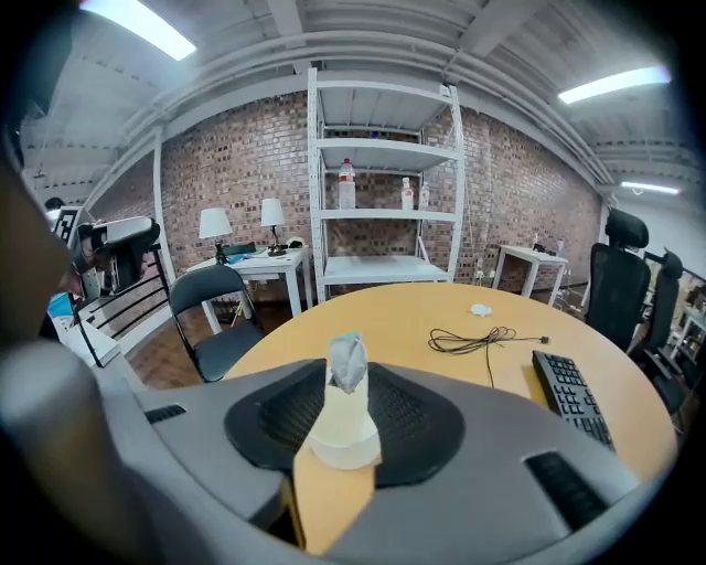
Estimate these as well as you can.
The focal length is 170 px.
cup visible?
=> Yes.
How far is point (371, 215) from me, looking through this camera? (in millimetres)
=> Approx. 886 millimetres.
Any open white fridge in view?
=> No.
